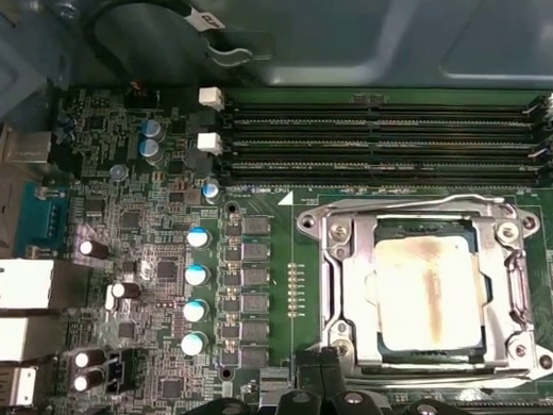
Looking through the camera, the cpu cover at (341, 264) is about seven inches away.
Between pixel (112, 117) and pixel (20, 349), the one that lies farther from the camera is pixel (112, 117).
Pixel (354, 120) appears at a camera distance of seven inches.
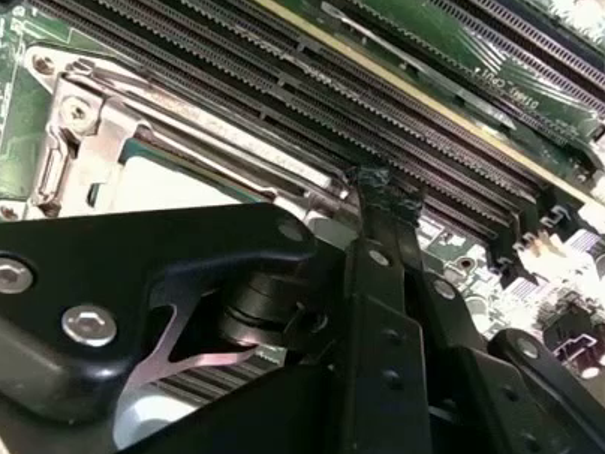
Looking through the camera, the cpu cover at (101, 140) is about six inches away.
Between pixel (268, 0) and pixel (3, 168), the one that lies farther from the camera is pixel (3, 168).
Pixel (550, 300) appears at a camera distance of seven inches.
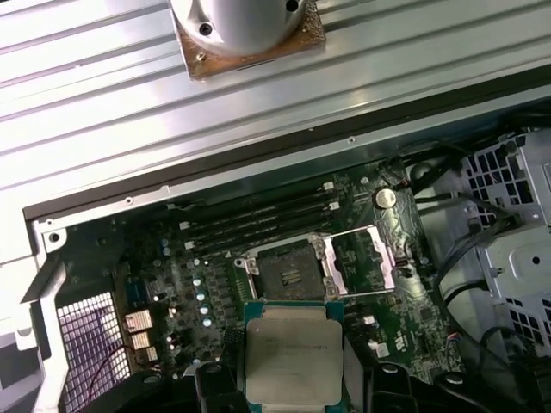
Looking through the camera, the cpu cover at (361, 259) is about fourteen inches away.
Between pixel (126, 202) and pixel (41, 180), the one that lies farther from the camera is pixel (41, 180).
Pixel (91, 34) appears at a camera distance of fifteen inches.
